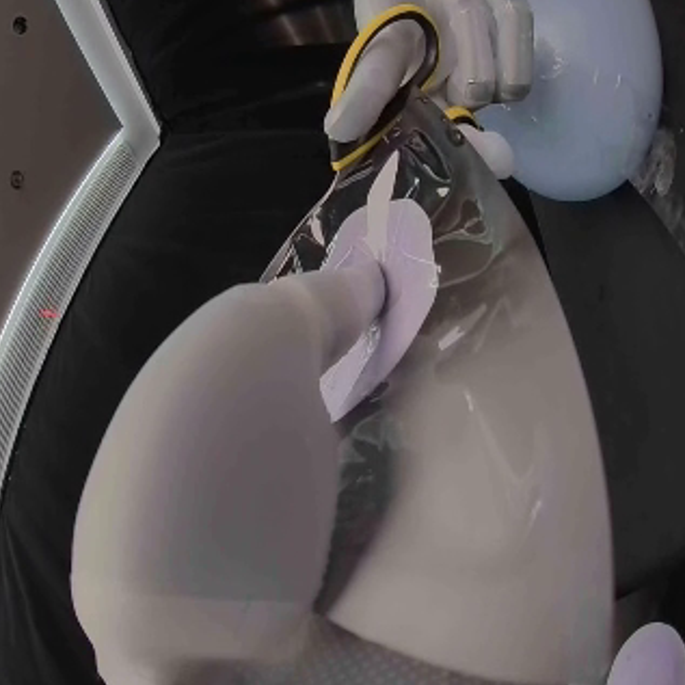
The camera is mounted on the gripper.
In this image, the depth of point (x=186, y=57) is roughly 102.8 cm.
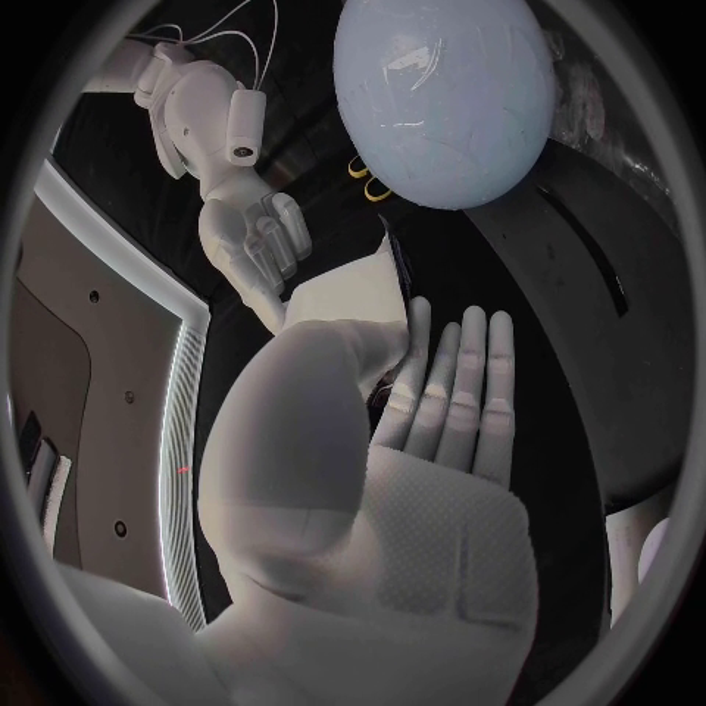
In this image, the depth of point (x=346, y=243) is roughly 85.7 cm.
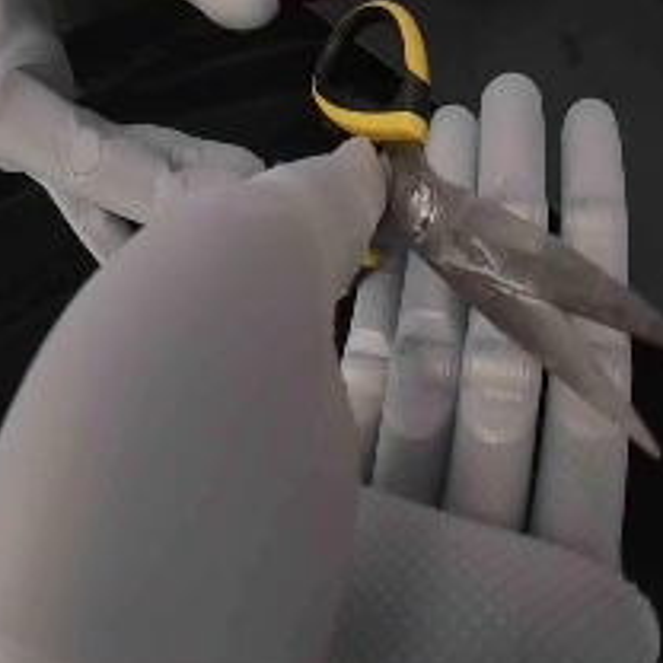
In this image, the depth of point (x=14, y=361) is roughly 63.3 cm.
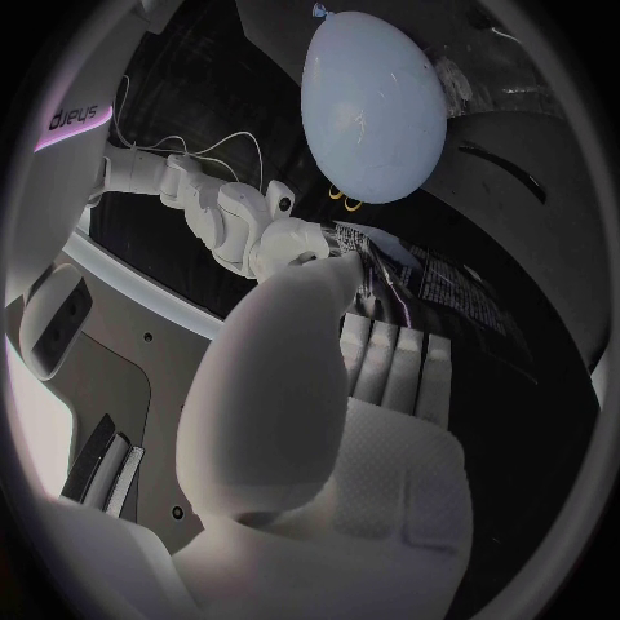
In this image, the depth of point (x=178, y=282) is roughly 131.7 cm.
